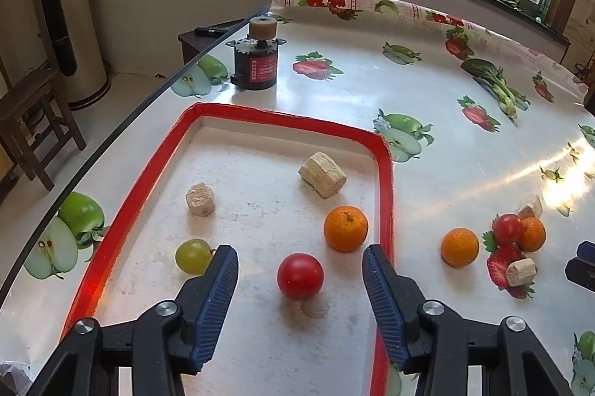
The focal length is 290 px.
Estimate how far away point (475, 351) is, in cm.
6.1
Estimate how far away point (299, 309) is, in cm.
19.4
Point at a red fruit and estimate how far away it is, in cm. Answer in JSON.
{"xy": [498, 263], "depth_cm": 22.9}
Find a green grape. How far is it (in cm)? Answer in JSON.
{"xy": [193, 255], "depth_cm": 19.1}
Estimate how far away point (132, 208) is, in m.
0.209
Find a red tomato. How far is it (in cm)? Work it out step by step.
Location: (299, 274)
Edge pixels: (277, 276), (323, 276)
Apparent span = 323 - 277 = 46 px
Real span ~ 3.1 cm
Distance = focal length * real span / apparent span = 290 * 3.1 / 46 = 19.5 cm
